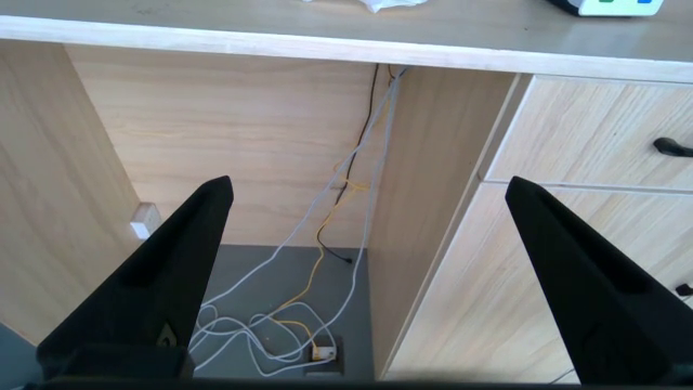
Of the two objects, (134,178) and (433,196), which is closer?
(433,196)

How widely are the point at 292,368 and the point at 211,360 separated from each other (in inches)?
9.18

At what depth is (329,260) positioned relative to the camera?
48.76 inches

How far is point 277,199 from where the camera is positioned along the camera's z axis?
43.72 inches

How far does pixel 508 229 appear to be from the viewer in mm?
461

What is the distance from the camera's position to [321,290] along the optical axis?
117.1cm

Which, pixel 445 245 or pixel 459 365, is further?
pixel 459 365

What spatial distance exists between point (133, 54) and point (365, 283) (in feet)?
2.891

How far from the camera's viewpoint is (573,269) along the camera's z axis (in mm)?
91

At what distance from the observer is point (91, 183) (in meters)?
0.889

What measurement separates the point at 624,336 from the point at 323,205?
105.9 centimetres

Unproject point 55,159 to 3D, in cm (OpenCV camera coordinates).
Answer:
(-62.0, -9.8, 77.6)

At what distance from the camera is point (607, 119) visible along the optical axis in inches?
13.40

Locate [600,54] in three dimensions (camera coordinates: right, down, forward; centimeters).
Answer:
(20.6, -12.3, 29.8)

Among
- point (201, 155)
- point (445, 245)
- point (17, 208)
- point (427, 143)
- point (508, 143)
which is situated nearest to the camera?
point (508, 143)

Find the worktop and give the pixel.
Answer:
[217,37]

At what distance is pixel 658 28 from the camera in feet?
1.144

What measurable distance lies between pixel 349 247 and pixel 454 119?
0.842 m
